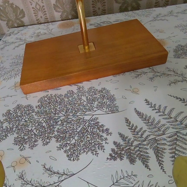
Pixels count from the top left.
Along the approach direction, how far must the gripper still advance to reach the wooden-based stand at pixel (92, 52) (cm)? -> 20.1
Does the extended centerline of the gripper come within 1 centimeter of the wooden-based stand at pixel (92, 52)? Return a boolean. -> false
